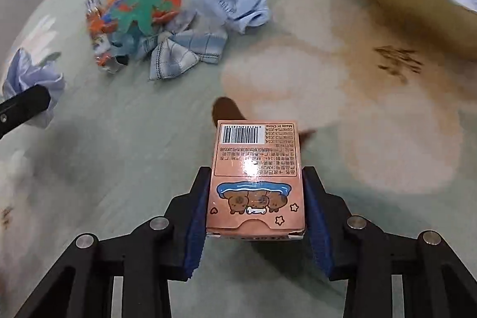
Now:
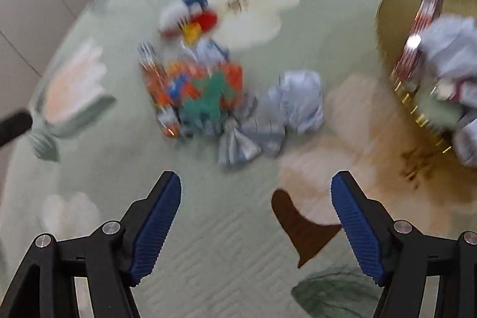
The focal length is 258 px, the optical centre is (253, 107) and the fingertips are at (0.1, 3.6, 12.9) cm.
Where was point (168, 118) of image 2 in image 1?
[103, 49]
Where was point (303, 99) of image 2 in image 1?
out of view
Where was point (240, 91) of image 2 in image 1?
[179, 8]
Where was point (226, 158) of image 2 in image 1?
[157, 70]
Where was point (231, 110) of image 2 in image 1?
[165, 23]
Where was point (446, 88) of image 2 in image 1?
out of view
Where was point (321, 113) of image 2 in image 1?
[265, 7]
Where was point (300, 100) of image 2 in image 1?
out of view
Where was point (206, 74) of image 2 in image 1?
out of view
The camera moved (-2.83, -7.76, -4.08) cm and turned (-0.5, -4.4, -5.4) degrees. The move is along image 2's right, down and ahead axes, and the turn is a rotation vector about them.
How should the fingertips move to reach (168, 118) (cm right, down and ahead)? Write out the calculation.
Same point in image 1: (103, 49)
Lens distortion: too large to triangulate
Estimated depth ≈ 24.9 cm
Right of the camera ≈ -8.5 cm
Down from the camera ≈ 1.1 cm
From the fingertips = (right, down, depth) - fingertips = (-8.5, 1.1, 24.9) - (0.1, 3.6, 12.9) = (-8.6, -2.5, 12.0) cm
Would closing now pinch that exact spot? no
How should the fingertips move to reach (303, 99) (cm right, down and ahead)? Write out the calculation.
Same point in image 1: out of view, so can't triangulate
Estimated depth ≈ 20.3 cm
Right of the camera = (x - centre x) * depth / focal length = (303 - 253) * 20.3 / 258 = 3.9 cm
Down from the camera = (y - centre y) * depth / focal length = (99 - 107) * 20.3 / 258 = -0.6 cm
From the fingertips = (right, down, depth) - fingertips = (3.9, -0.6, 20.3) - (0.1, 3.6, 12.9) = (3.8, -4.2, 7.4) cm
Would closing now pinch that exact spot? no
